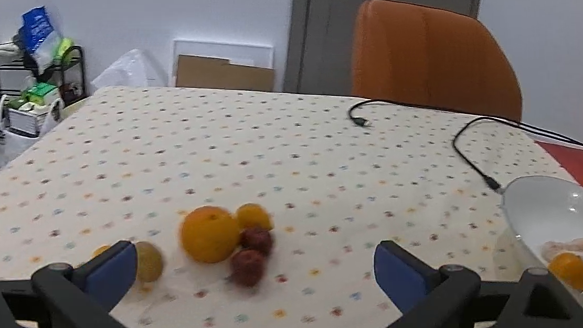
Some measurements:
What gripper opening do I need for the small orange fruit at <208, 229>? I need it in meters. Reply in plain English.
The width of the small orange fruit at <208, 229> is 0.040 meters.

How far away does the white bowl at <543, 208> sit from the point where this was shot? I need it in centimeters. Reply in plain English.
From the viewpoint of this photo, the white bowl at <543, 208> is 32.1 centimeters away.

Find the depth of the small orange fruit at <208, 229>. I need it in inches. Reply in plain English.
In camera coordinates, the small orange fruit at <208, 229> has a depth of 10.0 inches.

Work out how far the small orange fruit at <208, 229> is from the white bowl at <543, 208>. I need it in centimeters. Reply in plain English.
The segment joining the small orange fruit at <208, 229> and the white bowl at <543, 208> has a length of 33.2 centimeters.

